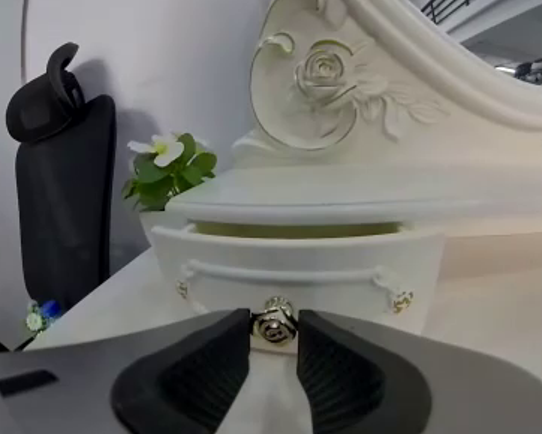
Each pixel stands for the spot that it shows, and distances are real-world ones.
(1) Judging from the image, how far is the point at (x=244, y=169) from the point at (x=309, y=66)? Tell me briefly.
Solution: Looks like 13.2 cm.
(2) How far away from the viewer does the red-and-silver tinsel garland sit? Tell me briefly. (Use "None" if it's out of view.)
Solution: None
